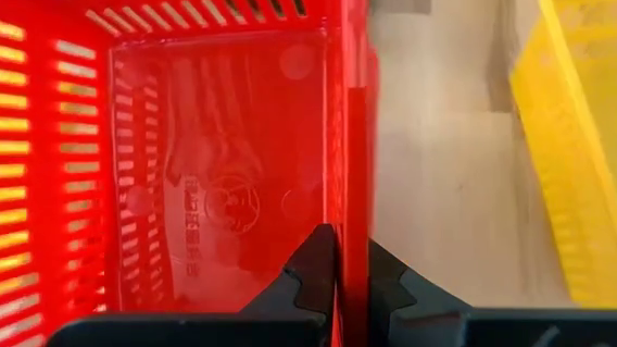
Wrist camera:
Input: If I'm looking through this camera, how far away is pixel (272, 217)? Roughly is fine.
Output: 0.16 m
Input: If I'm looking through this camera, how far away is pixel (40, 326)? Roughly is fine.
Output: 0.14 m
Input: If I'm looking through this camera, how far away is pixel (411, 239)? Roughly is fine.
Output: 0.19 m
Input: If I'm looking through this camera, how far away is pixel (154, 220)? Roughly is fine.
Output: 0.17 m
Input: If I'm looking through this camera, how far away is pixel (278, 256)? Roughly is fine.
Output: 0.16 m
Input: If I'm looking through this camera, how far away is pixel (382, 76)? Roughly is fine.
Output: 0.22 m
